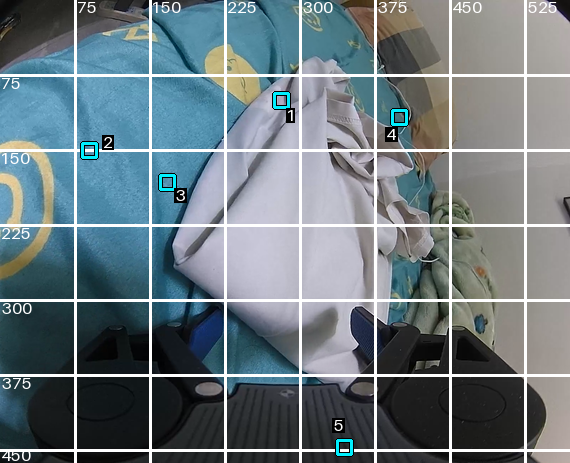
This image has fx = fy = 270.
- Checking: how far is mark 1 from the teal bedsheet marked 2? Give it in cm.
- about 17.0 centimetres
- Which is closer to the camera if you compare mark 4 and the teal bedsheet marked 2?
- the teal bedsheet marked 2
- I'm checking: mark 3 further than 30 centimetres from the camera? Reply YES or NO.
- NO
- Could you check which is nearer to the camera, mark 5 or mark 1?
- mark 5
